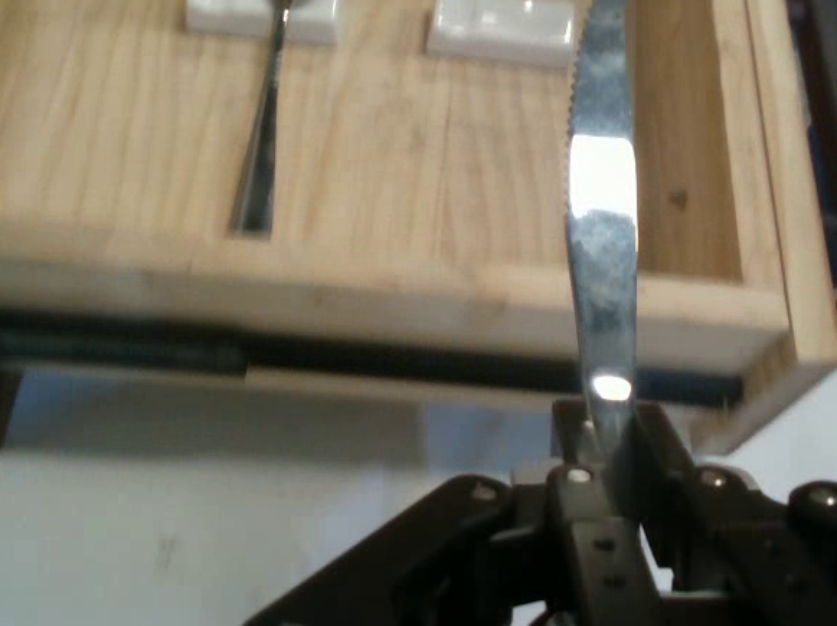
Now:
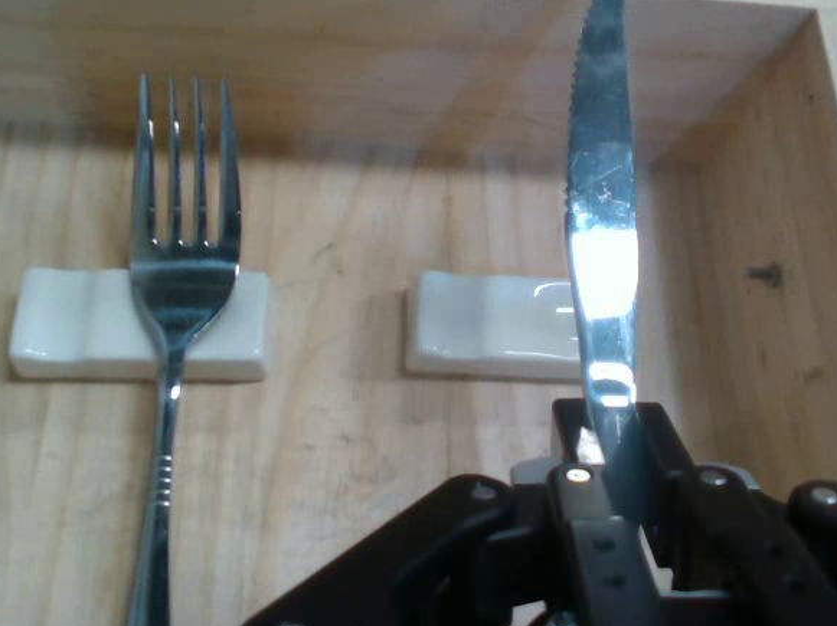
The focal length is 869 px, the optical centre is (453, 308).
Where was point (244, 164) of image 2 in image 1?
out of view
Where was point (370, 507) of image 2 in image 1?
[398, 120]
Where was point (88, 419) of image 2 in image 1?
[227, 56]
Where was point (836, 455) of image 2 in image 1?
[685, 64]
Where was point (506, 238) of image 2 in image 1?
out of view
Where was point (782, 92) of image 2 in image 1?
out of view
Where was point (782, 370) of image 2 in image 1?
[666, 41]
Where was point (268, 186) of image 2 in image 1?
out of view
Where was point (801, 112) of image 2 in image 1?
out of view
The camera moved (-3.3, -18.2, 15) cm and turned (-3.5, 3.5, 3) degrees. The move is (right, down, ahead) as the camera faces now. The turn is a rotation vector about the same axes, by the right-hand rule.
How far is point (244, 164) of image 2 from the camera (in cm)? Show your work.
In image 1: out of view, so can't triangulate
Estimated depth ~ 32.2 cm
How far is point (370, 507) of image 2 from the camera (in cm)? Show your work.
In image 1: (398, 120)
Lens distortion: small
Corrected for the turn = (398, 120) rotated by (3.5, -3.5, -3) degrees = (332, 67)
Parallax in y = 67 - 507 = -440 px
Pixels from centre = 67 - 308 = -241 px
Depth = (focal length * move down - pixels from centre * move ahead) / parallax = (869 * (-18.2) - (-241) * 15) / (-440) = (-15815.8 - (-3615)) / (-440) = -12200.8 / (-440) = 27.7 cm
